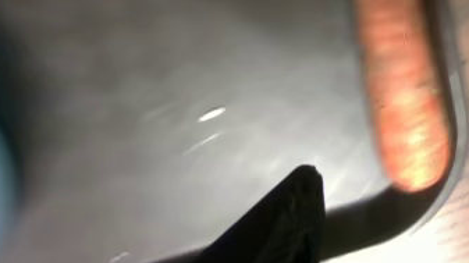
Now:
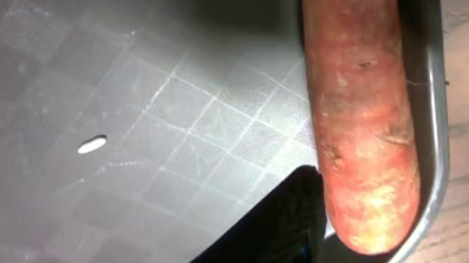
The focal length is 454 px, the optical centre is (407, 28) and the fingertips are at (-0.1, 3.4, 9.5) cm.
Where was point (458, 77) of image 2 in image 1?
out of view
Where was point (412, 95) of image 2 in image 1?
[437, 58]
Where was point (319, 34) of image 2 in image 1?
[364, 16]
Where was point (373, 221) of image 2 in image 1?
[413, 157]
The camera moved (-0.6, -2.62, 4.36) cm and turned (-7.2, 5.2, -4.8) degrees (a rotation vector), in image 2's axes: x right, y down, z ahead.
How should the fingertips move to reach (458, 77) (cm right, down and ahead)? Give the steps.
In image 1: out of view, so can't triangulate
Estimated depth ≈ 14.5 cm
Right of the camera = (x − centre x) × depth / focal length = (458 − 407) × 14.5 / 454 = 1.6 cm
Down from the camera = (y − centre y) × depth / focal length = (77 − 28) × 14.5 / 454 = 1.6 cm
From the fingertips = (right, down, depth) − fingertips = (1.6, 1.6, 14.5) − (-0.1, 3.4, 9.5) = (1.7, -1.8, 5.0) cm
Between the fingers? no
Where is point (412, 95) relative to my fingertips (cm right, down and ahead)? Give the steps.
In image 1: (437, 58)
Lens distortion: small
Without the rotation = (437, 58) rotated by (7.2, -5.2, 4.8) degrees = (396, 2)
Disparity in y = 2 − 95 = -93 px
Pixels from centre = 2 − 28 = -26 px
Depth = (focal length × move down − pixels from centre × move ahead) / disparity = (454 × (-2.62) − (-26) × 4.36) / (-93) = (-1189.48 − (-113.36)) / (-93) = -1076.12 / (-93) = 11.6 cm
Right of the camera = (x − centre x) × depth / focal length = (412 − 407) × 11.6 / 454 = 0.1 cm
Down from the camera = (y − centre y) × depth / focal length = (95 − 28) × 11.6 / 454 = 1.7 cm
From the fingertips = (right, down, depth) − fingertips = (0.1, 1.7, 11.6) − (-0.1, 3.4, 9.5) = (0.2, -1.7, 2.1) cm
Between the fingers? no
